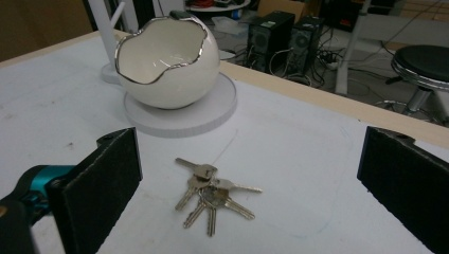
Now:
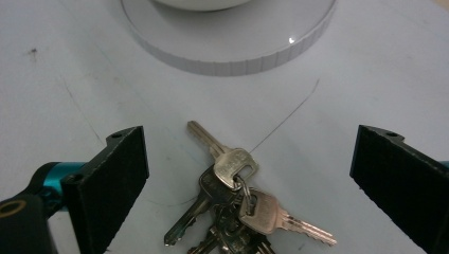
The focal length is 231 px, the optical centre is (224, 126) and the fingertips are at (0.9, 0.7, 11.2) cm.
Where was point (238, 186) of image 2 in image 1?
[209, 176]
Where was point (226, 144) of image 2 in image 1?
[198, 163]
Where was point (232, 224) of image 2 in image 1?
[210, 195]
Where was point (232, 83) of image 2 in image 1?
[194, 138]
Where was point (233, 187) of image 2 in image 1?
[206, 177]
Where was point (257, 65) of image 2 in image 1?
[206, 127]
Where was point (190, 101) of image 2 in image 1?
[174, 149]
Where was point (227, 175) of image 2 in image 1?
[201, 173]
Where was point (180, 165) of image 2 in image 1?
[175, 179]
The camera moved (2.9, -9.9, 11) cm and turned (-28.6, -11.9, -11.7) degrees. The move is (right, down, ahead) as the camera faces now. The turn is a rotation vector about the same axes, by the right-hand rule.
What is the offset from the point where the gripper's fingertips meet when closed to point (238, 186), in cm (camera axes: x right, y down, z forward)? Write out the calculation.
Same point in image 1: (209, 176)
Lens distortion: small
Without the rotation = (209, 176) rotated by (28.6, 11.9, 11.7) degrees = (260, 59)
Shift in y = 59 - 186 = -127 px
Pixels from centre = 59 - 126 = -67 px
Depth = (focal length * move down - pixels from centre * move ahead) / shift = (231 * (-9.9) - (-67) * 11) / (-127) = (-2286.9 - (-737)) / (-127) = -1549.9 / (-127) = 12.2 cm
Right of the camera = (x - centre x) * depth / focal length = (238 - 224) * 12.2 / 231 = 0.7 cm
Down from the camera = (y - centre y) * depth / focal length = (186 - 126) * 12.2 / 231 = 3.2 cm
From the fingertips = (right, down, depth) - fingertips = (0.7, 3.2, 12.2) - (0.9, 0.7, 11.2) = (-0.2, 2.5, 1.0) cm
Between the fingers? no
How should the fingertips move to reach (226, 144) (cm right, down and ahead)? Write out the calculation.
Same point in image 1: (198, 163)
Lens distortion: small
Without the rotation = (198, 163) rotated by (28.6, 11.9, 11.7) degrees = (252, 43)
Shift in y = 43 - 144 = -101 px
Pixels from centre = 43 - 126 = -83 px
Depth = (focal length * move down - pixels from centre * move ahead) / shift = (231 * (-9.9) - (-83) * 11) / (-101) = (-2286.9 - (-913)) / (-101) = -1373.9 / (-101) = 13.6 cm
Right of the camera = (x - centre x) * depth / focal length = (226 - 224) * 13.6 / 231 = 0.1 cm
Down from the camera = (y - centre y) * depth / focal length = (144 - 126) * 13.6 / 231 = 1.1 cm
From the fingertips = (right, down, depth) - fingertips = (0.1, 1.1, 13.6) - (0.9, 0.7, 11.2) = (-0.8, 0.4, 2.4) cm
Between the fingers? no
